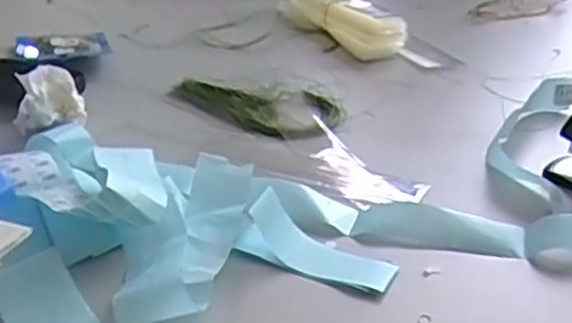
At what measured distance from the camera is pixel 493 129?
622 mm

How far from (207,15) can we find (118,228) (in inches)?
18.53

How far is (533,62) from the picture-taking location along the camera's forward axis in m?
0.804

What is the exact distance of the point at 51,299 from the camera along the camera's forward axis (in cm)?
39.8

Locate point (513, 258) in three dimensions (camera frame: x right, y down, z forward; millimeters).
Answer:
(151, 64, 470)

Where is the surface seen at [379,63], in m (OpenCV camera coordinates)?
(0.100, -0.104, 0.759)

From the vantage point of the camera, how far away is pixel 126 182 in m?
0.460

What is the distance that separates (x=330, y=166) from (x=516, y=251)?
0.168m

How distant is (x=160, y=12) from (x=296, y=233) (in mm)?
512

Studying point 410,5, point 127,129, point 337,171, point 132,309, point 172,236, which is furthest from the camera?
point 410,5

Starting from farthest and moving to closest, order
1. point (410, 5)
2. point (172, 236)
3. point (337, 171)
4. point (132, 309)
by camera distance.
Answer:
point (410, 5) > point (337, 171) > point (172, 236) > point (132, 309)

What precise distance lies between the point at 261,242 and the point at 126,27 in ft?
1.588

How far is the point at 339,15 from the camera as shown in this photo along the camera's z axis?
2.656ft

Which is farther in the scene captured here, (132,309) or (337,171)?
(337,171)

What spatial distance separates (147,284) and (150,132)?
23.8 cm

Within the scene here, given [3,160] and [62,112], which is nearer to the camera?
[3,160]

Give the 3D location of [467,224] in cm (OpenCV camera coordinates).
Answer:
(12.5, 4.3, 48.9)

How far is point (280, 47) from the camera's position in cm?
77.4

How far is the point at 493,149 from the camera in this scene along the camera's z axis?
1.914 feet

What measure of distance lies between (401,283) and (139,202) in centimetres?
17.4

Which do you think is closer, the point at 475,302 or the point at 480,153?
the point at 475,302

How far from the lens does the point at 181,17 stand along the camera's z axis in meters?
0.880

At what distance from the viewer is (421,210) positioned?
1.631 ft
